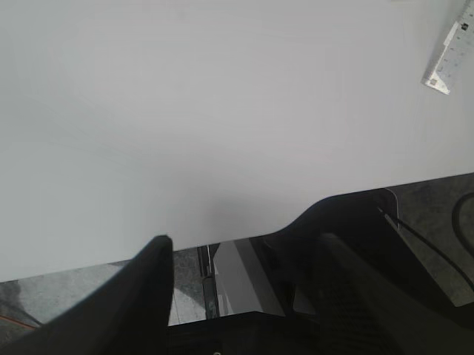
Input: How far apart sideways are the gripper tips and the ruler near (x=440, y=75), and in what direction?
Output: Right 0.178 metres.
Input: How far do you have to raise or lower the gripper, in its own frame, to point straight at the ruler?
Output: Up 0.030 metres.
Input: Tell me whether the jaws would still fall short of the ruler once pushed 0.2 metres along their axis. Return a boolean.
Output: True
